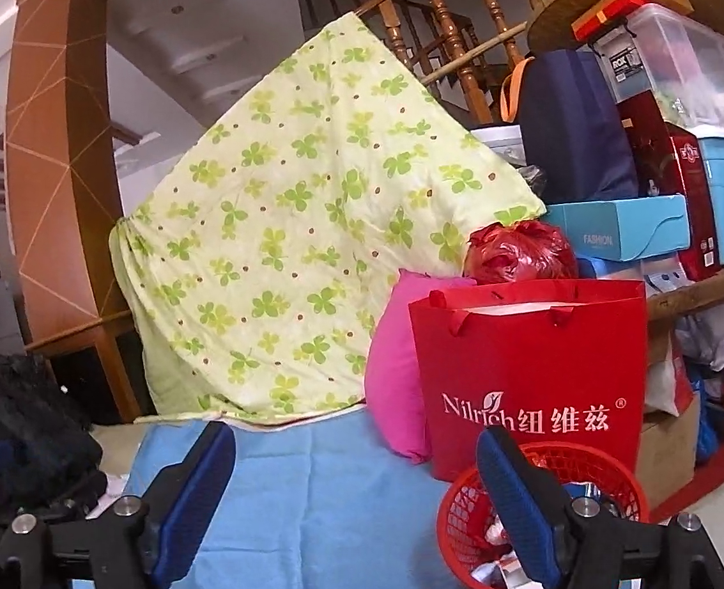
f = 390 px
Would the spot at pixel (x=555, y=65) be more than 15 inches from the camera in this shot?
Yes.
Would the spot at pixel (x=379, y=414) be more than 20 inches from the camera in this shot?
Yes.
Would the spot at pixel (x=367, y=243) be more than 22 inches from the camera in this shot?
Yes.
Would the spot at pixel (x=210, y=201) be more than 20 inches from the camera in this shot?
Yes.
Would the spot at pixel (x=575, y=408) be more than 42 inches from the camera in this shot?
No.
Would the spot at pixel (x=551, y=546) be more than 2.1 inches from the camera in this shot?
Yes.
